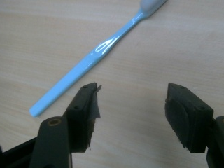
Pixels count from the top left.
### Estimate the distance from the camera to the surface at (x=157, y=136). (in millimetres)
141 millimeters.

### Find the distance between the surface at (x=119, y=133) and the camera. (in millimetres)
The surface at (x=119, y=133) sits about 155 millimeters away.

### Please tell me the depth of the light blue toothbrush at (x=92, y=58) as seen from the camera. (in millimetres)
154 millimeters, roughly.

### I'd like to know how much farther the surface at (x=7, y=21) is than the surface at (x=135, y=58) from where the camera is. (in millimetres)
Something like 56 millimeters.

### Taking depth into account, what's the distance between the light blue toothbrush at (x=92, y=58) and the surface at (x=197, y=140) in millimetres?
Somewhere around 115 millimeters.

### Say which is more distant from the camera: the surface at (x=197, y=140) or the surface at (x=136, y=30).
The surface at (x=136, y=30).

